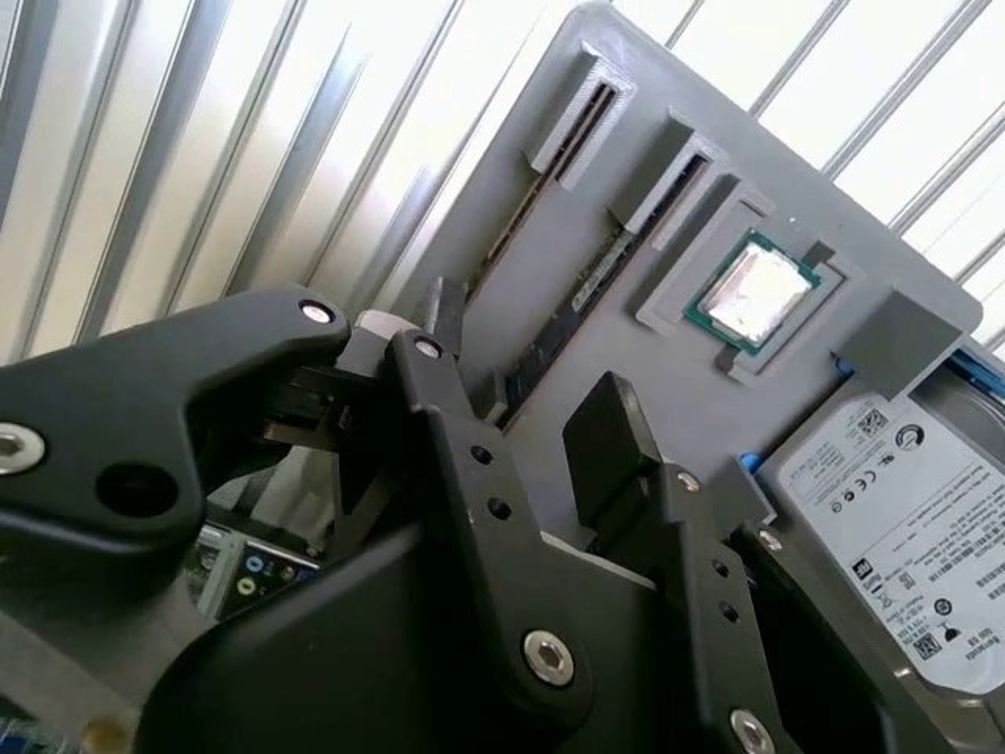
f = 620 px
Q1. Is the breadth of the processor chip located at <759, 286> smaller than 0.02 m? (yes/no)
A1. no

Q2. How much distance separates the camera from the processor chip located at <759, 286>? [m]
A2. 0.221 m

